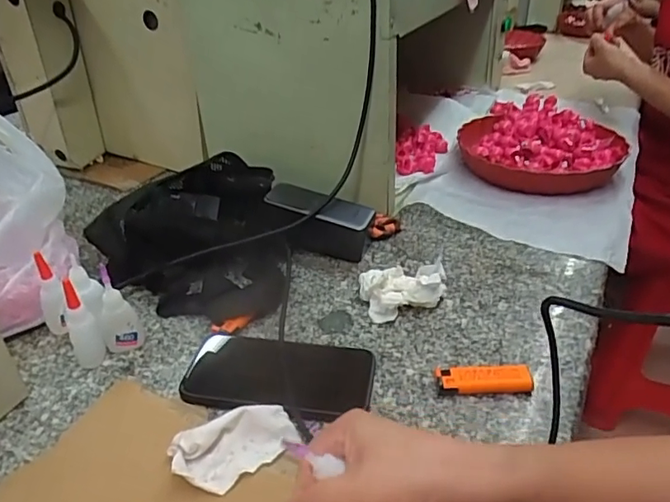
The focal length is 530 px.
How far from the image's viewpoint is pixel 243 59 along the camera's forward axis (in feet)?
2.375

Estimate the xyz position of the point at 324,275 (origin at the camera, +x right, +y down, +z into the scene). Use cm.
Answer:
(-1.2, 2.8, 61.5)

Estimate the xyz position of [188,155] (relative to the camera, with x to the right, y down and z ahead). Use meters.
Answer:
(-0.242, -0.157, 0.874)

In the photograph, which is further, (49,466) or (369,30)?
(369,30)

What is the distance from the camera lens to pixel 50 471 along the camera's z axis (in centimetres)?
39.8

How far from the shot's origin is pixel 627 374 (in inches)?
46.06

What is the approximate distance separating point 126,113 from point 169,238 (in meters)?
0.404

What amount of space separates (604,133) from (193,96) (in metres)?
0.648

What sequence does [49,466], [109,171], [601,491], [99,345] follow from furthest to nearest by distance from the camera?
[109,171] > [99,345] > [49,466] > [601,491]

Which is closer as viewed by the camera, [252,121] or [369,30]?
[369,30]

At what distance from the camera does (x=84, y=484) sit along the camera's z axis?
389 mm

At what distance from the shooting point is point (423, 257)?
0.643 meters

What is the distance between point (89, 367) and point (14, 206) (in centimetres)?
21.7

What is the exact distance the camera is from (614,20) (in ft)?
3.492

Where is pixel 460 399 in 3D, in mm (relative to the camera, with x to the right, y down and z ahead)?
(106, 126, 451)

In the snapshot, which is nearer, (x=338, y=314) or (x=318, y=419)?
(x=318, y=419)

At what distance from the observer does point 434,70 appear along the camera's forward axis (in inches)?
38.73

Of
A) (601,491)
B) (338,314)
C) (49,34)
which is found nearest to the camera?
(601,491)

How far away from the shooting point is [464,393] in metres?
0.453

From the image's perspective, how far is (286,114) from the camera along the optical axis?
2.591 ft

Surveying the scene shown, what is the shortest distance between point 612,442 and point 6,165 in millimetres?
650

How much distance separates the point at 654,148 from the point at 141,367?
2.965ft

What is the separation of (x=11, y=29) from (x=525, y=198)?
781mm
